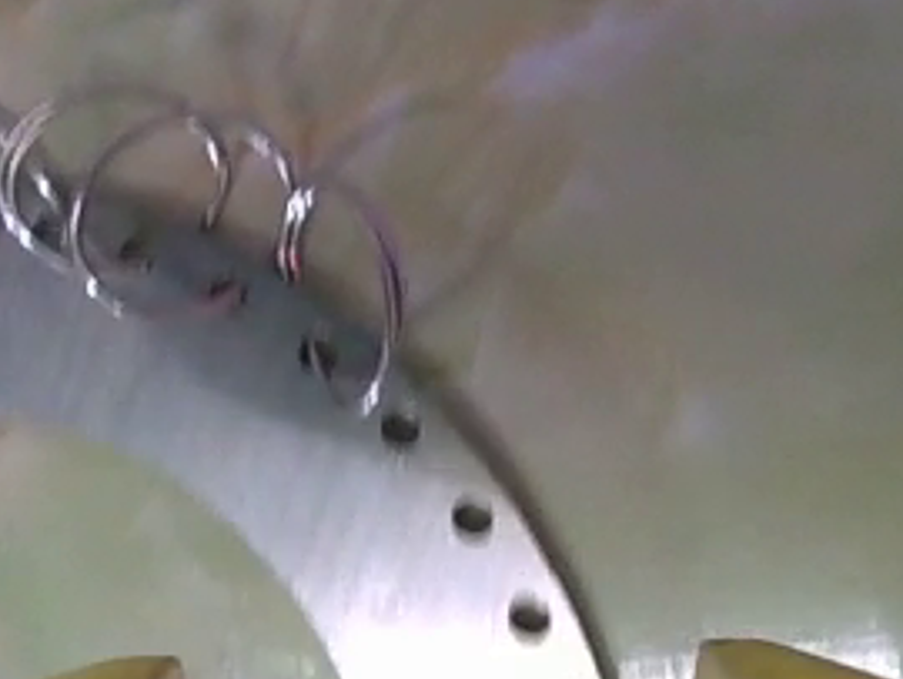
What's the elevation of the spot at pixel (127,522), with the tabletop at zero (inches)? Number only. 0.0
